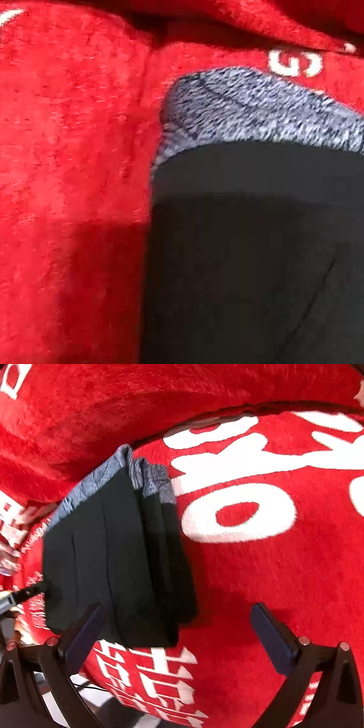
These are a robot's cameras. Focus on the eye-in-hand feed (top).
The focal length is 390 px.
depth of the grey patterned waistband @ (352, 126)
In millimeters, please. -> I'd say 123 millimeters.
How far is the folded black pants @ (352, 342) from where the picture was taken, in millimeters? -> 105 millimeters from the camera.
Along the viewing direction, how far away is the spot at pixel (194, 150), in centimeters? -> 12 centimeters.
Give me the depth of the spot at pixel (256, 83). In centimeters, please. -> The depth is 13 centimeters.
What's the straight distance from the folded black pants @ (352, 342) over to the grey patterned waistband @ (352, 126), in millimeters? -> It's about 71 millimeters.
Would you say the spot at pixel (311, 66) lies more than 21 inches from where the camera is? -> no
